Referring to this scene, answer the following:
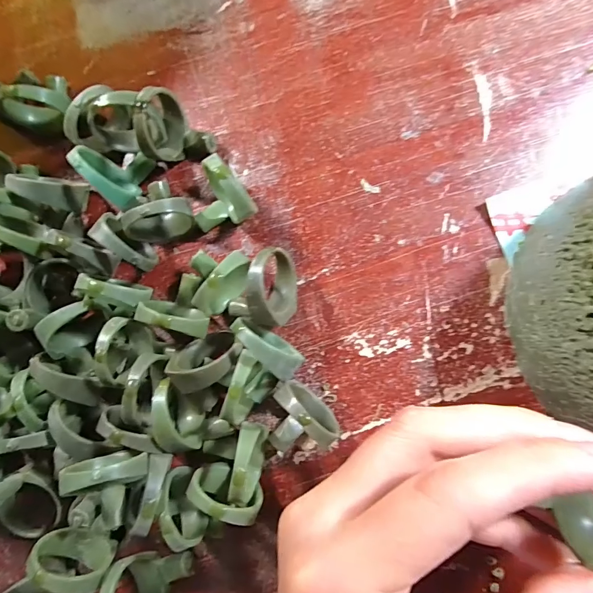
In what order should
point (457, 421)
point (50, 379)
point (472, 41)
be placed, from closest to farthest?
point (457, 421), point (50, 379), point (472, 41)

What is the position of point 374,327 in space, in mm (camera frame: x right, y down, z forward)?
(31, 12, 154)

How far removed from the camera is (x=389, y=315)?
0.153 m

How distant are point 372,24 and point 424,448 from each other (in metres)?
0.168

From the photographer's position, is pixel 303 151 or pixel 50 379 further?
pixel 303 151

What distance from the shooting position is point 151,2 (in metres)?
0.176

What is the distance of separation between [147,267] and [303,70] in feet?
0.349

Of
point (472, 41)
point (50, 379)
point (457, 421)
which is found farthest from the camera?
point (472, 41)

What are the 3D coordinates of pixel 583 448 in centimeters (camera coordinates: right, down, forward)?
(7.0, 3.7, 9.4)

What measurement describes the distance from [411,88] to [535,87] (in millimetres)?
48

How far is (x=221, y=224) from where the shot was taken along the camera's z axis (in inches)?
6.47

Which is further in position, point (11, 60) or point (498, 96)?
point (11, 60)

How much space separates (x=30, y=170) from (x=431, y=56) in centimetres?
17.8

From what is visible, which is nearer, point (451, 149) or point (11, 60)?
point (451, 149)

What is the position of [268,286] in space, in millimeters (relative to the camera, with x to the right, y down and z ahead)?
(-12, -4, 158)

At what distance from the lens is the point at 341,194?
160 millimetres

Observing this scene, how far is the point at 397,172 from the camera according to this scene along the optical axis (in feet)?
0.519

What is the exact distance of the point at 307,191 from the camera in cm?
16.1

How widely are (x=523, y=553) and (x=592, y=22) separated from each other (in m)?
0.197

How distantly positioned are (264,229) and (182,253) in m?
0.037

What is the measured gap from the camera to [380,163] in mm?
159

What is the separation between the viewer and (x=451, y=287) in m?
0.152

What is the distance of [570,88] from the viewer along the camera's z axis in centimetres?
15.3
